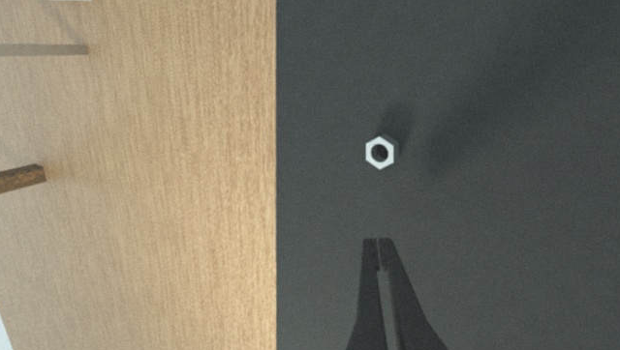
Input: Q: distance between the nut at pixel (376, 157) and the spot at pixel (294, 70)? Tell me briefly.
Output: Roughly 59 mm in a straight line.
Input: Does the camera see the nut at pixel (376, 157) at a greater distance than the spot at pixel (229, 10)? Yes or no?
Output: No.
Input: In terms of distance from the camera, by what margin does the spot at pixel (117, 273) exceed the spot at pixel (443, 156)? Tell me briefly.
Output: The gap is 1973 mm.
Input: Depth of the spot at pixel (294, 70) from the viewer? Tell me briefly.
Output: That's 175 mm.
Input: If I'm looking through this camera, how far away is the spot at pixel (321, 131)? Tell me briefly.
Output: It's 177 mm away.
